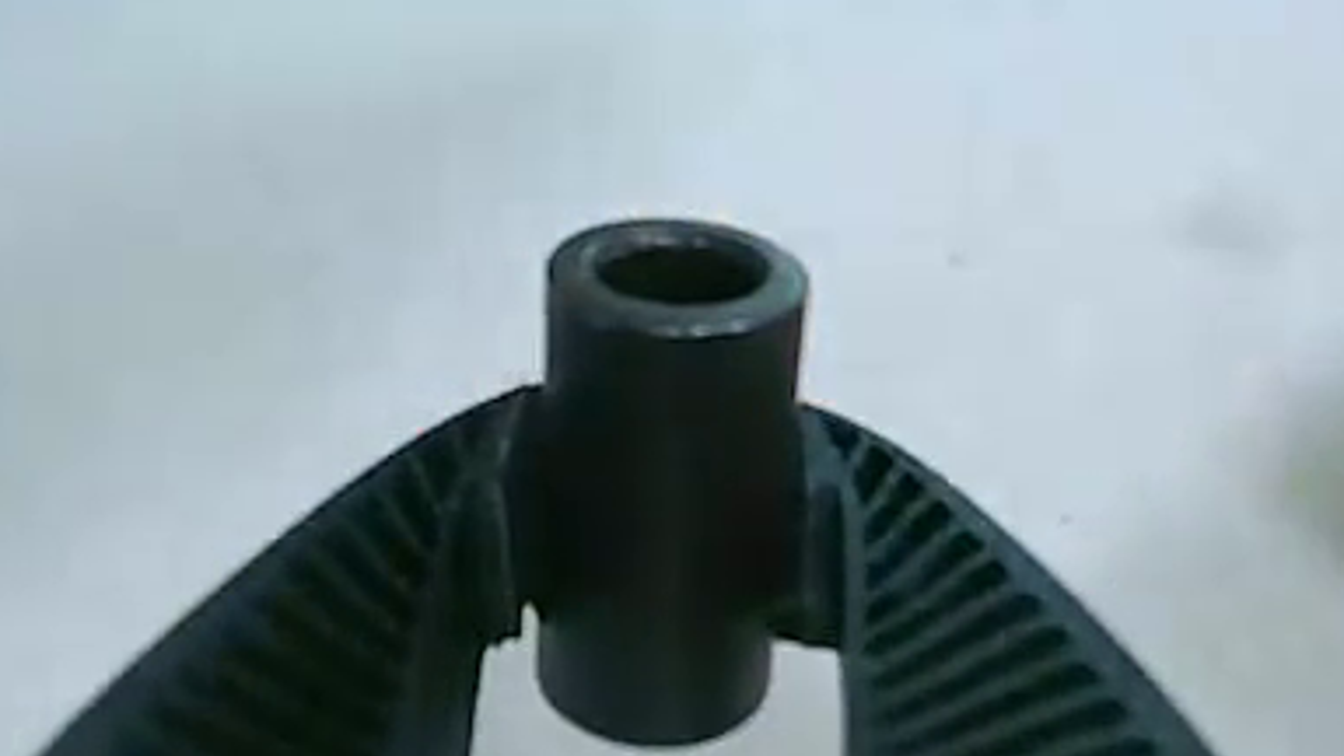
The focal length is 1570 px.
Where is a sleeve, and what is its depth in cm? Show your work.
Pixel: (670, 456)
Opposite edges: (665, 222), (665, 747)
Size in the image = 747 − 222 = 525 px
Real size ≈ 3.9 cm
Depth = focal length × real size ÷ size in the image = 1570 × 3.9 ÷ 525 = 11.7 cm
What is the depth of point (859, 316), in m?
0.242
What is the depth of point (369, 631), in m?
0.098
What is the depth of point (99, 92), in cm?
34.4
